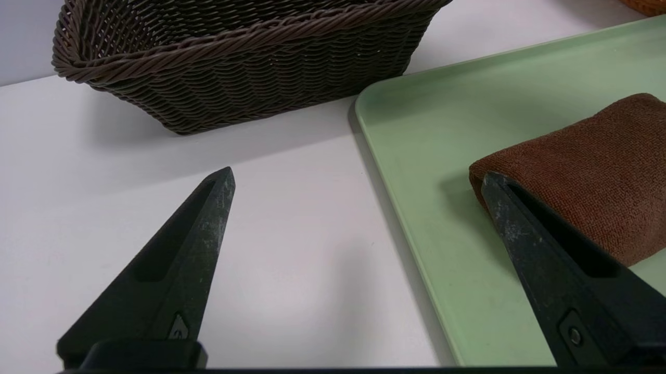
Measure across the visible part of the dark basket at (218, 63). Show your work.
Physical span ~ 26.7 cm
Edge pixels: (55, 67), (406, 67)
Span in pixels = 406 - 55 = 351 px
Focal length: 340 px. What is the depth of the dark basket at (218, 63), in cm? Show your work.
Distance from the camera = focal length * physical span / span in pixels = 340 * 26.7 / 351 = 25.9 cm
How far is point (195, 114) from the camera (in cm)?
29.1
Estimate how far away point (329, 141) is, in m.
0.294
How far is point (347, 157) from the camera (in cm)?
28.2
